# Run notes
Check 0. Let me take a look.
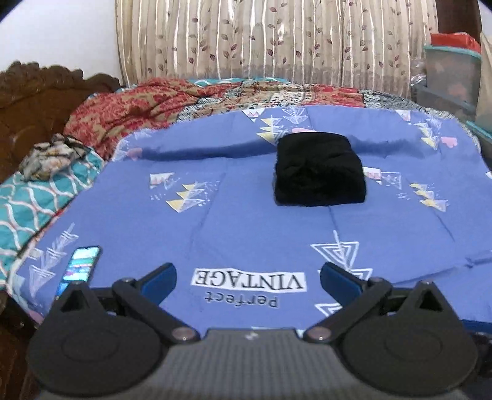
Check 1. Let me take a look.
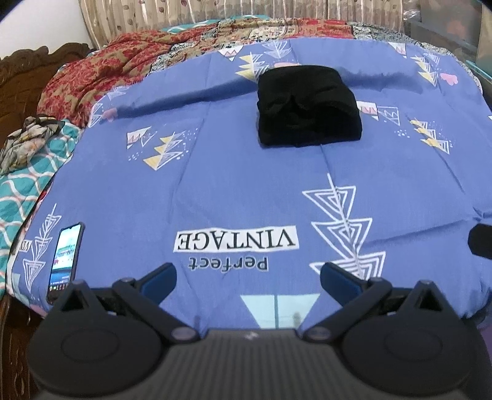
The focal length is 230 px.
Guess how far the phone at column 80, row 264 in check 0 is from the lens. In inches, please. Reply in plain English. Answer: Measured from the camera, the phone at column 80, row 264 in check 0 is 13.6 inches away.
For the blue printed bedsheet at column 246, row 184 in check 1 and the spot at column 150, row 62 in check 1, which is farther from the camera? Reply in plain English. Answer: Measured from the camera, the farther of the blue printed bedsheet at column 246, row 184 in check 1 and the spot at column 150, row 62 in check 1 is the spot at column 150, row 62 in check 1.
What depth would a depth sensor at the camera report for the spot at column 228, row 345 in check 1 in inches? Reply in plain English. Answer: The depth of the spot at column 228, row 345 in check 1 is 2.2 inches.
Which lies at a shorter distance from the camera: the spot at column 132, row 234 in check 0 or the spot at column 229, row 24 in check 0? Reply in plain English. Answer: Of the spot at column 132, row 234 in check 0 and the spot at column 229, row 24 in check 0, the shallower in depth is the spot at column 132, row 234 in check 0.
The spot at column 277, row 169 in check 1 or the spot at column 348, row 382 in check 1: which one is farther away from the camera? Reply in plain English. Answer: Of the spot at column 277, row 169 in check 1 and the spot at column 348, row 382 in check 1, the camera is farther from the spot at column 277, row 169 in check 1.
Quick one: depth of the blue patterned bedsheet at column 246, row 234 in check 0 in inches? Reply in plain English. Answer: Along the camera's viewing axis, the blue patterned bedsheet at column 246, row 234 in check 0 is 16.0 inches out.
